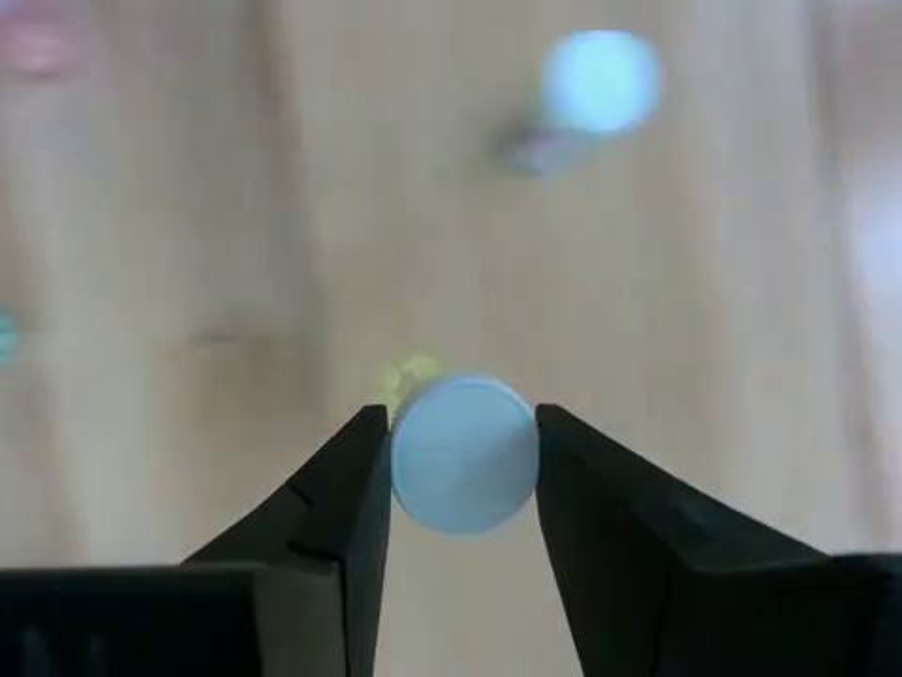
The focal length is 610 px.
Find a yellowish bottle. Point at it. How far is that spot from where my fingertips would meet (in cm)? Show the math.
Where the fingertips would meet: pixel (476, 438), depth ~ 10.9 cm
Yellowish bottle: pixel (461, 452), depth ~ 9.9 cm
Ahead = object depth - fingertip depth = 9.9 - 10.9 = -1.0 cm
Right of the fingertips ~ -0.3 cm
Down from the fingertips ~ 0.1 cm
Distance = sqrt(ahead**2 + right**2 + down**2) = sqrt((-1.0)**2 + (-0.3)**2 + 0.1**2) = 1.0 cm
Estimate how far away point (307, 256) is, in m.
0.21
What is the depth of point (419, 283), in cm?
21.2
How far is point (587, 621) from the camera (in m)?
0.09
